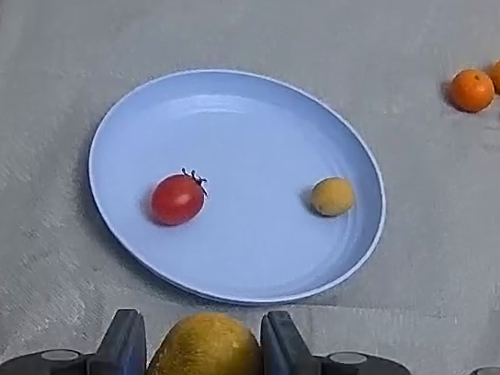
Is the blue plate at pixel column 264, row 142 thinner than 0.1 m across? Write 1 for yes and 0 for no.
0

If the yellow-green fruit at pixel column 203, row 374 were pushed to the blue plate at pixel column 264, row 142, would it move closer to the viewer or farther from the viewer?
Farther

To reach the blue plate at pixel column 264, row 142, which way would the red fruit at pixel column 177, row 199 need to slide across the image, right or left?
Right

Compared with the red fruit at pixel column 177, row 199, is the yellow-green fruit at pixel column 203, row 374 closer to the camera or farther from it?
Closer

Going by the picture alone, is the blue plate at pixel column 264, row 142 up or down from the red fruit at pixel column 177, row 199? One word.
Up

